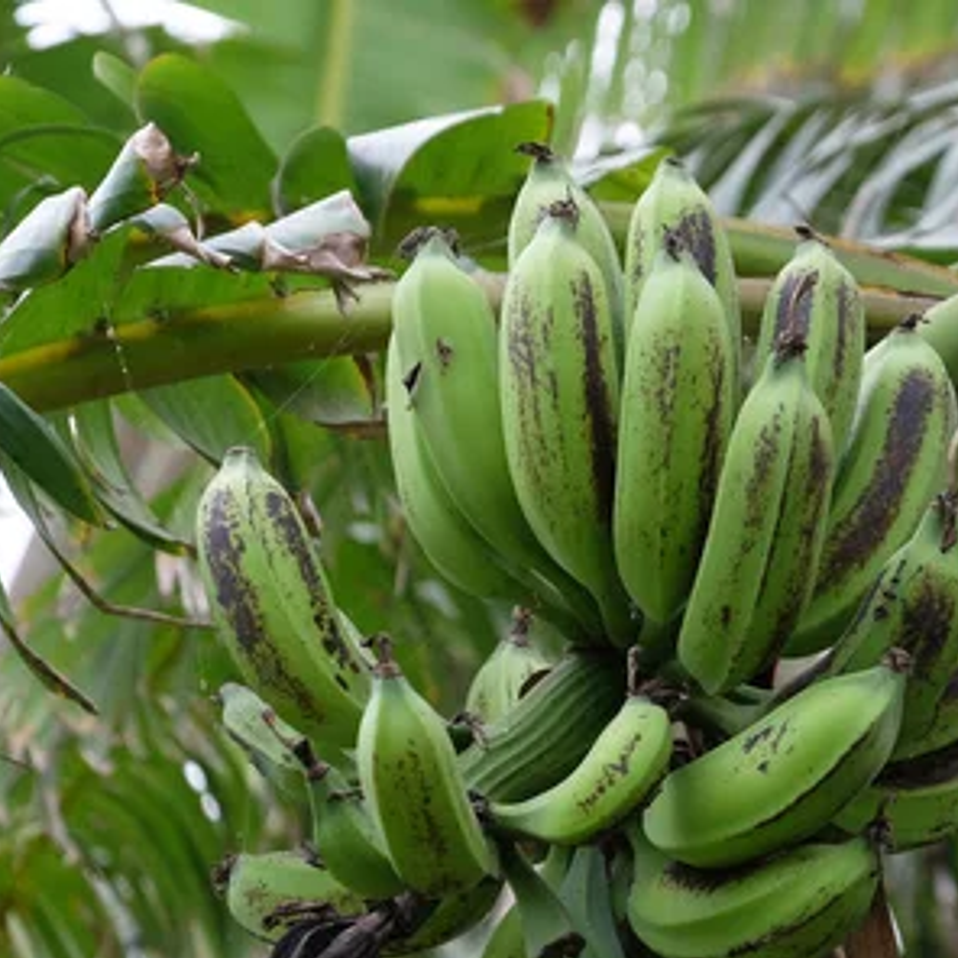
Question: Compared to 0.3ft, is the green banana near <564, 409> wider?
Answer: nope

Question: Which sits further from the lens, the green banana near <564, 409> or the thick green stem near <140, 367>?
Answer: the thick green stem

